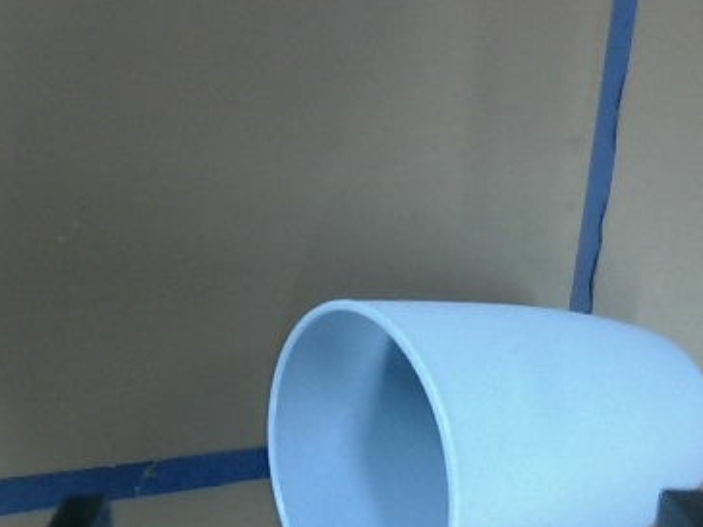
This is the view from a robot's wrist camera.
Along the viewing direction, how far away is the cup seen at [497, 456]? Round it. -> Looks like 7 inches.
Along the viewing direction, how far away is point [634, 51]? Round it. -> Looks like 11 inches.
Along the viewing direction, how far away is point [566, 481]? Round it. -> Looks like 8 inches.
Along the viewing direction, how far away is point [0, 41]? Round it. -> Looks like 8 inches.
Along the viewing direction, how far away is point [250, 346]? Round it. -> Looks like 10 inches.
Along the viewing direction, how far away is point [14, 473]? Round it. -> Looks like 9 inches.
